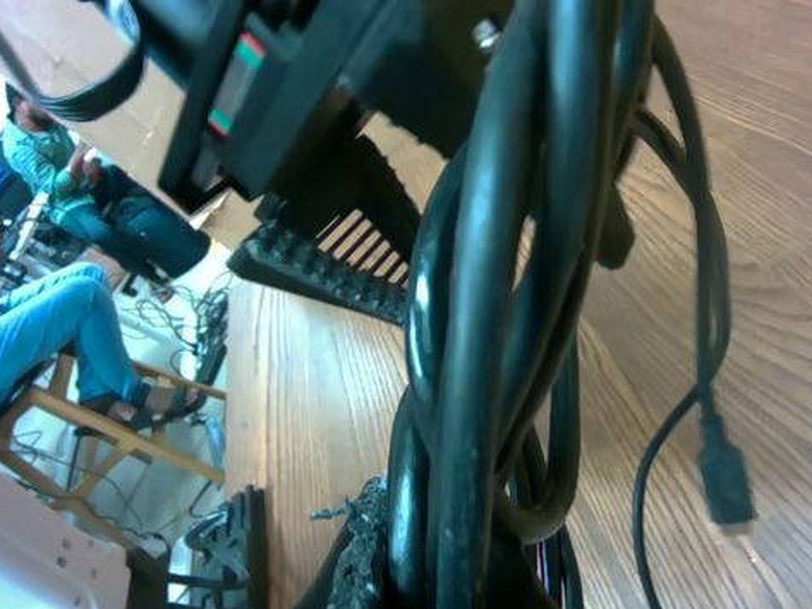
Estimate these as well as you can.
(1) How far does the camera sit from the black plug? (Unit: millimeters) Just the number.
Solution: 333
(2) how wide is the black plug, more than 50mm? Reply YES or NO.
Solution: NO.
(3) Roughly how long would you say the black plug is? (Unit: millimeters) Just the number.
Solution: 70
